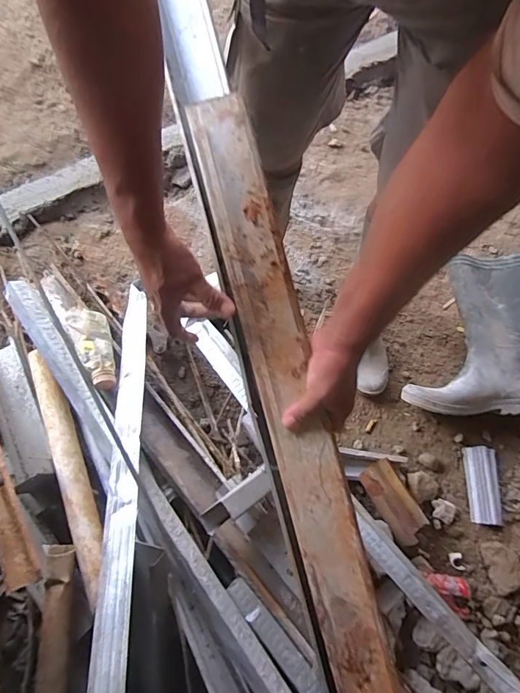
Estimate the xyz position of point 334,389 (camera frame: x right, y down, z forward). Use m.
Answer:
(0.082, 0.048, 0.469)

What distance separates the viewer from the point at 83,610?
0.67 m

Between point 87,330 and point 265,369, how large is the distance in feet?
1.42

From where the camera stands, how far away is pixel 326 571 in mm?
493

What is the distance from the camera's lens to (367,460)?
0.86 meters

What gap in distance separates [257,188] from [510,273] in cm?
74.7

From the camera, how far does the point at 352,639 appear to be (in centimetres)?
49.3

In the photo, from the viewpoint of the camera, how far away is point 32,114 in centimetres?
123.8

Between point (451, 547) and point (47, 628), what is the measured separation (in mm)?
764

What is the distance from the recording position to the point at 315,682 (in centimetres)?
63.0

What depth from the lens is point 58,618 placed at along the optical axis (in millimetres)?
621

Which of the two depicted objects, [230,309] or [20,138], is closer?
[230,309]

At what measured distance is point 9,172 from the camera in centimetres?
113.6

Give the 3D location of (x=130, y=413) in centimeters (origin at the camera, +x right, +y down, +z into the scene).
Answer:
(-22.0, 11.3, 68.5)

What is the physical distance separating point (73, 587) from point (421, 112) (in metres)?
0.84

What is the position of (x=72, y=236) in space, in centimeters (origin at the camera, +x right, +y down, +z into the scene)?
(-48.1, -28.2, 103.3)

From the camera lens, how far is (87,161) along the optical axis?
1.08 m

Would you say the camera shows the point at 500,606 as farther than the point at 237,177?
Yes

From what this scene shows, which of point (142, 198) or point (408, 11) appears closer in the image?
point (142, 198)

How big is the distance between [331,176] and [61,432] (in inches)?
38.75

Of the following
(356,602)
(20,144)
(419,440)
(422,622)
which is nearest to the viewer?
(356,602)

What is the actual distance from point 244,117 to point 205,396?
579mm

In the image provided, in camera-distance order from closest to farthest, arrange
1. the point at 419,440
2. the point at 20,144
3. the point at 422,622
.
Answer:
the point at 422,622
the point at 419,440
the point at 20,144
